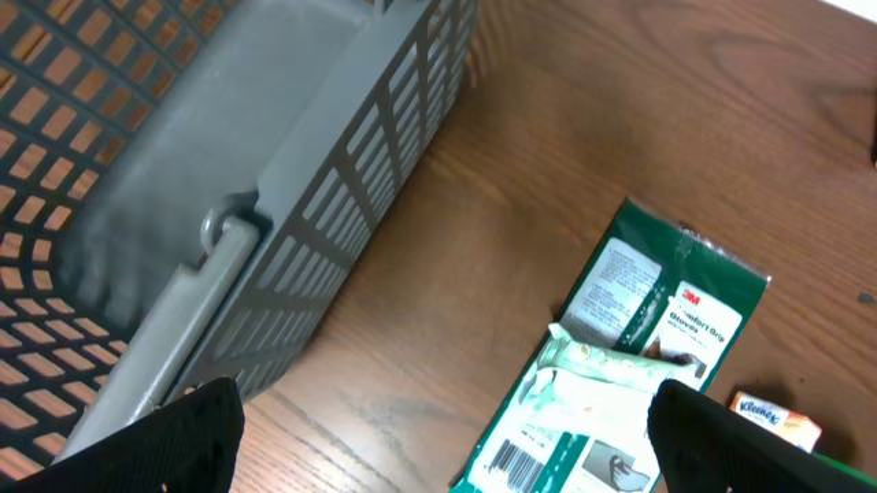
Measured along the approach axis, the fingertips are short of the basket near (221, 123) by 340 mm.
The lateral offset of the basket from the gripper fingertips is 201 mm to the left.
